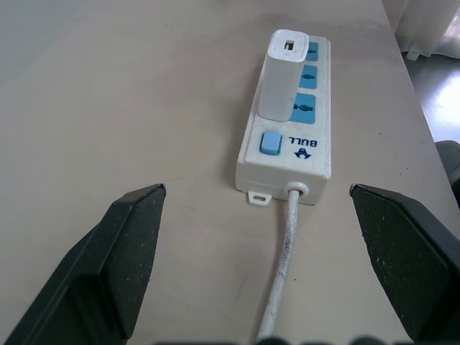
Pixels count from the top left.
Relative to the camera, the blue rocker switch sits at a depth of 17.5 centimeters.
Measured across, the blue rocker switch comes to 1.2 centimeters.
